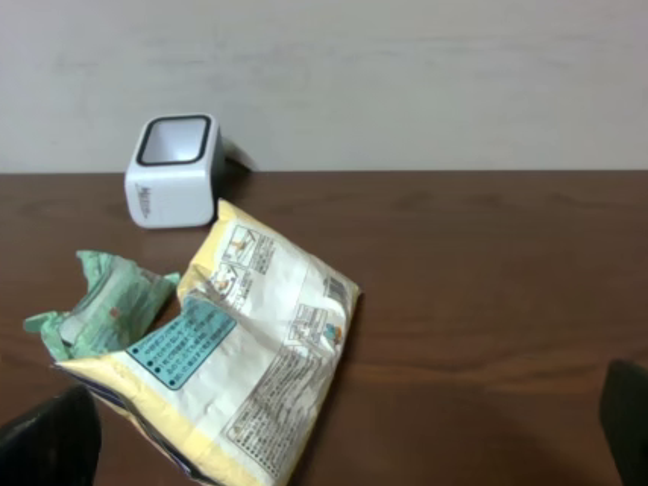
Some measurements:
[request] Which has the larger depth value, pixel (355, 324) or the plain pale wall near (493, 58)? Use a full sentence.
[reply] Comparing pixel (355, 324) with the plain pale wall near (493, 58), the object at greater depth is the plain pale wall near (493, 58).
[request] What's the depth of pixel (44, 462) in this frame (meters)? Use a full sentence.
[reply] Measured from the camera, pixel (44, 462) is 0.078 meters away.
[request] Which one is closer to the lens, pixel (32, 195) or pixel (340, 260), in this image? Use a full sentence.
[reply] In the comparison between pixel (32, 195) and pixel (340, 260), the closer to the camera is pixel (340, 260).
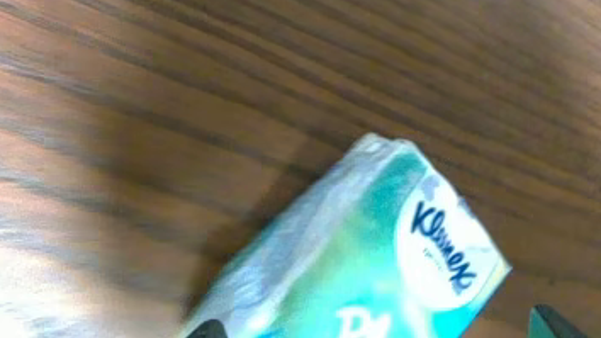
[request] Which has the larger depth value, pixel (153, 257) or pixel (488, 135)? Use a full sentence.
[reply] Comparing pixel (153, 257) with pixel (488, 135), the object at greater depth is pixel (488, 135).
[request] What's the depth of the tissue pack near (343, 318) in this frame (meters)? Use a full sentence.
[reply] Measured from the camera, the tissue pack near (343, 318) is 0.124 meters away.
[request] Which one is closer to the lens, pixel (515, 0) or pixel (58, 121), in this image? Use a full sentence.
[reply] In the comparison between pixel (515, 0) and pixel (58, 121), the closer to the camera is pixel (58, 121).
